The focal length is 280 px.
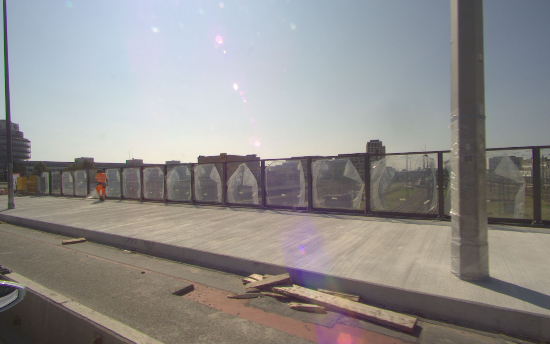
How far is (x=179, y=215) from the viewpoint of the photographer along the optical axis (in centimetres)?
958

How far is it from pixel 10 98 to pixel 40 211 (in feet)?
19.8

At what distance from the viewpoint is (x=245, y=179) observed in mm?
11378

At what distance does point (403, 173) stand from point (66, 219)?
10.8 meters

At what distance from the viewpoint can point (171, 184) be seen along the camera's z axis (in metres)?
14.0

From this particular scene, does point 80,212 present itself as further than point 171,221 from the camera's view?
Yes

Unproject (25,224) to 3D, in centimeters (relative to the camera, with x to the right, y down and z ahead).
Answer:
(-899, 163, 1011)

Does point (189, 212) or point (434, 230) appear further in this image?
point (189, 212)

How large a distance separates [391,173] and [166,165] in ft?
34.8

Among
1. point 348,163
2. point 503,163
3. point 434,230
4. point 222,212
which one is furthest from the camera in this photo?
point 222,212

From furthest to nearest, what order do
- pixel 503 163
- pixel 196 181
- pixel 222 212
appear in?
pixel 196 181 > pixel 222 212 > pixel 503 163

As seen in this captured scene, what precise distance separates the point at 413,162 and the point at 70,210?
42.7 ft

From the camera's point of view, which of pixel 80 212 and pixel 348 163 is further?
pixel 80 212

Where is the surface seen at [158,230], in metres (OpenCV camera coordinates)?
(-3.02, 1.31, 7.25)

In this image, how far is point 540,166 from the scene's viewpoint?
21.8ft

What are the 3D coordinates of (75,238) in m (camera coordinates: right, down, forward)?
(-5.25, 1.55, 7.39)

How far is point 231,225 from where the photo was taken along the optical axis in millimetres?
7496

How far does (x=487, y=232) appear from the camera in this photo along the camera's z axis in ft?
11.7

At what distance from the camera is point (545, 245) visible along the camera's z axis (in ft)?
16.6

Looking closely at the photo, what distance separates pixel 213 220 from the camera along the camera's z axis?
27.7 feet

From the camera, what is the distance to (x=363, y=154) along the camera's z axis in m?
8.85

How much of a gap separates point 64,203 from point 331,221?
46.4 feet

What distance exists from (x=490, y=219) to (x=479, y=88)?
1.60 m
